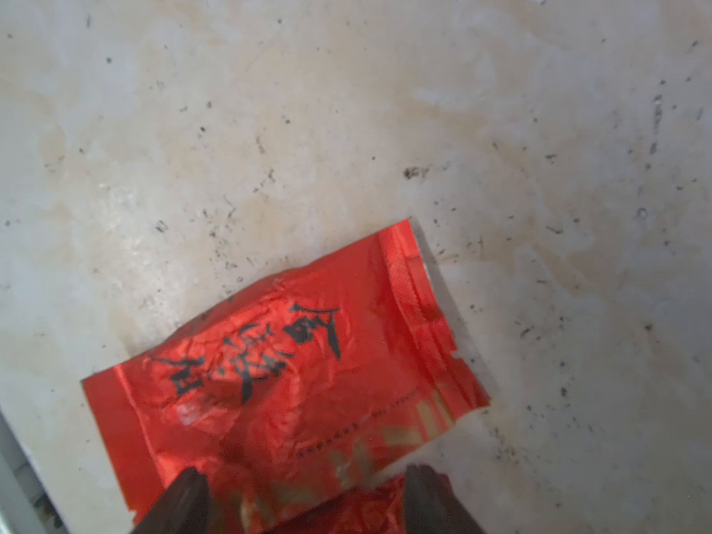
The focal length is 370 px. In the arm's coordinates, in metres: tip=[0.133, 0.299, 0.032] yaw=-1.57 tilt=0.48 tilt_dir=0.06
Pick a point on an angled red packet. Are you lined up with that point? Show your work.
Angled red packet: pixel (310, 380)
Going straight down, the gripper lands at: (310, 474)
Gap right in the image ≈ 0.000 m
Gap up in the image ≈ 0.023 m
Image right, in the arm's axes = (cos(yaw), sin(yaw)) = (cos(-1.57), sin(-1.57)) = (0.001, -1.000)
Image up, in the arm's axes = (-sin(yaw), cos(yaw)) = (1.000, 0.001)
Move = gap right × image right + gap up × image up = 0.000 × (0.001, -1.000) + 0.023 × (1.000, 0.001) = (0.023, 0.000) m
Goal = tip + move = (0.133, 0.299) + (0.023, 0.000) = (0.156, 0.299) m
Length of the move = √(0.023² + 0.000²) = 0.023 m
Lined up (within 0.02 m)? 0.023 ≥ 0.02, so no
